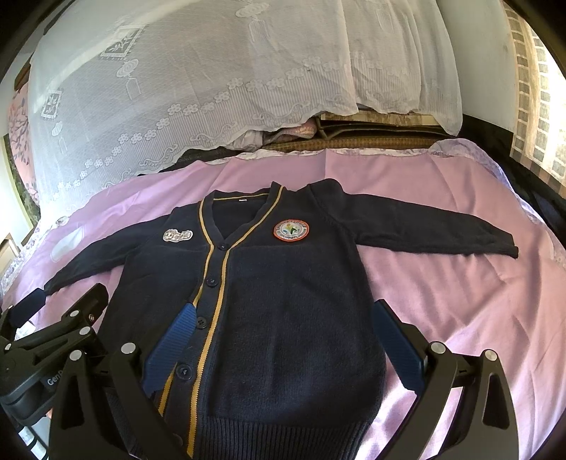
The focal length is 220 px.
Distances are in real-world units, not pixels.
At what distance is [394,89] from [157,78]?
746mm

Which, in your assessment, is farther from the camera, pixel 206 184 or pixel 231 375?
pixel 206 184

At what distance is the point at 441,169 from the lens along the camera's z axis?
0.374 metres

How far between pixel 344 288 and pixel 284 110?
54.4cm

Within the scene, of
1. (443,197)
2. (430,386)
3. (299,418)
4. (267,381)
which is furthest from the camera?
(443,197)

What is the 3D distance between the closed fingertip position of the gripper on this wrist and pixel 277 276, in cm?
10.7

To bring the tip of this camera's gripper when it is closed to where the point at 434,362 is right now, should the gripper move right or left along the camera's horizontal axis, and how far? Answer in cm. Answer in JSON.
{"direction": "right", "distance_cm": 5.5}

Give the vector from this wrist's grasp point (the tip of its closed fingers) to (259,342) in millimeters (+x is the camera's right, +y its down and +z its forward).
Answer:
(-23, 52, 44)

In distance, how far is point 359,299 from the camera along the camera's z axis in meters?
0.200

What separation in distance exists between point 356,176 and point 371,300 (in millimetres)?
281

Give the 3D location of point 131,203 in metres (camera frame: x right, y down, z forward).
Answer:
(-0.393, -0.091, 0.454)

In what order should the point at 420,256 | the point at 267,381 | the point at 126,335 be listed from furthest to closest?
the point at 420,256
the point at 126,335
the point at 267,381

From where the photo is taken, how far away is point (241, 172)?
1.557ft

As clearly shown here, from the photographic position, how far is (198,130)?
60.3 centimetres

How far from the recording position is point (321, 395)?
5.22 inches

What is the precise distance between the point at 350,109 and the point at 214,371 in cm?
64.0

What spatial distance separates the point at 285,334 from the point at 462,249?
0.257 meters

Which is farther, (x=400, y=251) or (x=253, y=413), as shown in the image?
(x=400, y=251)

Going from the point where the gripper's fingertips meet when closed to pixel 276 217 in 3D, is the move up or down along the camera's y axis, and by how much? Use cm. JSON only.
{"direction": "up", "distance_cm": 7.1}

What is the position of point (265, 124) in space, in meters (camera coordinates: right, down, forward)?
(-0.057, -0.342, 0.587)

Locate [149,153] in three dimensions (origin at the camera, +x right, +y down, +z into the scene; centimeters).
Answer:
(-47.9, -30.3, 62.0)

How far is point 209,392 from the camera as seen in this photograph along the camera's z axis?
0.135 m

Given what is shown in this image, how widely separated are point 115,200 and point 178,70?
444 millimetres

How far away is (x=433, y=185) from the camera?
34.7 centimetres

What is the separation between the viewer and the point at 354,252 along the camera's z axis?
250mm

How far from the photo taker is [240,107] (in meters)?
0.557

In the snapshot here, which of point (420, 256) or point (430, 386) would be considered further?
point (420, 256)
